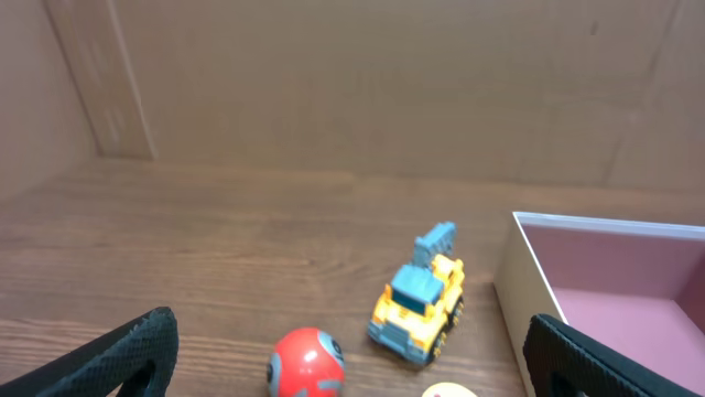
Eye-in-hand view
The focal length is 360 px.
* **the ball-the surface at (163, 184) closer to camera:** The ball
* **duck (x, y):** Not in view
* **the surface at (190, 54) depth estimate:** 57 cm
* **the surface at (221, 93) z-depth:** 59 cm
